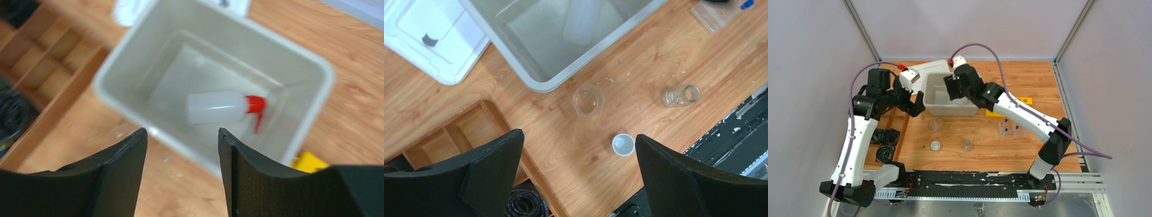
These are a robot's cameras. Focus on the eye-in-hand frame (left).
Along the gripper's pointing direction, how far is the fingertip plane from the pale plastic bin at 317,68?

13.7 cm

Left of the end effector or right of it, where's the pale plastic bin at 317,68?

Right

